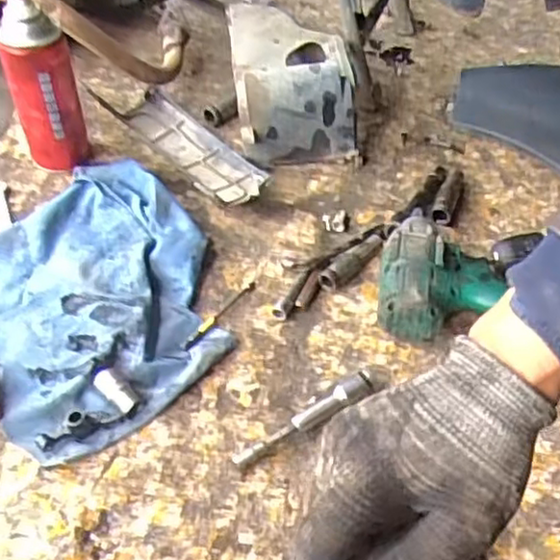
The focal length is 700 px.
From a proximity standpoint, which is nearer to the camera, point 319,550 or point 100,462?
point 319,550

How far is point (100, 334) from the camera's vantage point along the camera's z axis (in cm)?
59.8

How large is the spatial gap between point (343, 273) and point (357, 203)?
122 mm

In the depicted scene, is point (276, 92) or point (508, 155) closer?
point (276, 92)

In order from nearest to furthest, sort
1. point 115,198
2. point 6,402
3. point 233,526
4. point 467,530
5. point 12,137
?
1. point 467,530
2. point 233,526
3. point 6,402
4. point 115,198
5. point 12,137

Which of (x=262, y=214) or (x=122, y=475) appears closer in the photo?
(x=122, y=475)

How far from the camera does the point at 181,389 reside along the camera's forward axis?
0.57 metres

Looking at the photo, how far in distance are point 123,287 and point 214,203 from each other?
0.15 meters

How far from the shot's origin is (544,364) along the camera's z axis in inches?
11.16

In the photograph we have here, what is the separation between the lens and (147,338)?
23.37 inches

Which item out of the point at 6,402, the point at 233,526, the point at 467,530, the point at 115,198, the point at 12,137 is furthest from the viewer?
the point at 12,137

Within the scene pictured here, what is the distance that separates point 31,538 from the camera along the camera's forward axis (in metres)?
0.50

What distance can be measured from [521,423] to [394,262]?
0.34m

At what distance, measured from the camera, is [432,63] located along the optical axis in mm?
943

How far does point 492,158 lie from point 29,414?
0.57 meters

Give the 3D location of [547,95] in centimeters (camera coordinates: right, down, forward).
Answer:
(31.2, -21.4, 79.0)

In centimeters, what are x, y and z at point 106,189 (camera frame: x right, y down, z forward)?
(-16.7, -8.8, 70.0)

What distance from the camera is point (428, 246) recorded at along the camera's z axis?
2.017 ft

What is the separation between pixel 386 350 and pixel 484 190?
0.26 m

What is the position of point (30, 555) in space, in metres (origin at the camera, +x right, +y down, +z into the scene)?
(-0.168, 0.187, 0.487)

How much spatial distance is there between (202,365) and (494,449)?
343 millimetres

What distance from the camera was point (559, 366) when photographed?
281mm

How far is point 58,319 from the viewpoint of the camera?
61.3 centimetres
